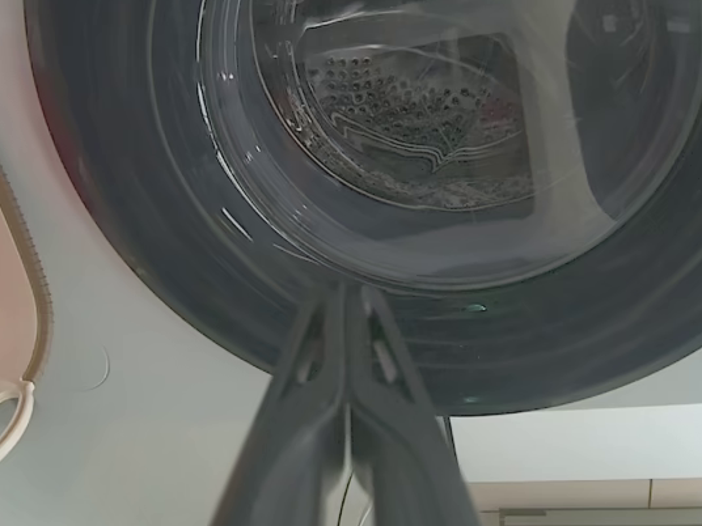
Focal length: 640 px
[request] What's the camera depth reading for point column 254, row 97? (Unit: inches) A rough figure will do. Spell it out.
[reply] Sixteen inches.
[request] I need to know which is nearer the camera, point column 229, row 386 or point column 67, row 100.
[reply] Point column 67, row 100.
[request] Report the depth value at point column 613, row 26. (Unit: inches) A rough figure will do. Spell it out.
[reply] Fourteen inches.
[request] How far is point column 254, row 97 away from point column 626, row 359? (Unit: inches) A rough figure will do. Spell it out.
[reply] Eleven inches.
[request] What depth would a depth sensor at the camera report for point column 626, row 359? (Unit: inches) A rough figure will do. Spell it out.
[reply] Sixteen inches.
